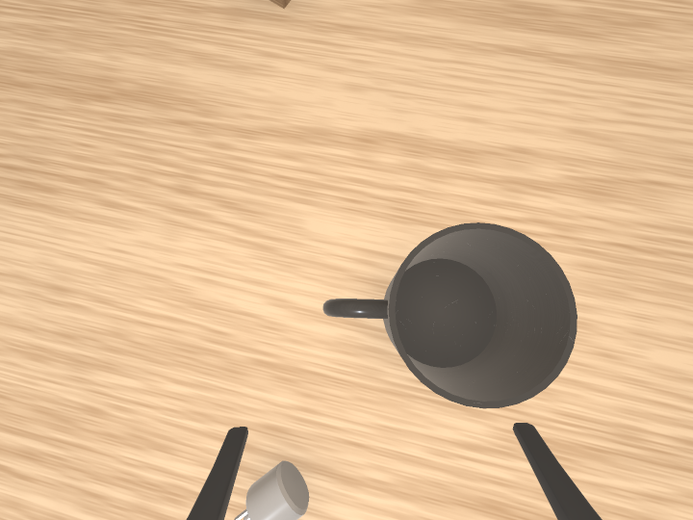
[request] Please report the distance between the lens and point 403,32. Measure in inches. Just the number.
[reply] 11.3
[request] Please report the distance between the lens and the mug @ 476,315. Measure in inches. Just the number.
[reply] 9.6
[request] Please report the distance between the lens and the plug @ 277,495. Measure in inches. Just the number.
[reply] 8.2
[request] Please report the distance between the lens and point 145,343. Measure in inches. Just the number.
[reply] 10.4
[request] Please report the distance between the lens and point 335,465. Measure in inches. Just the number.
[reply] 9.5
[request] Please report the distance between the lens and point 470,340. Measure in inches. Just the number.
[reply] 9.6
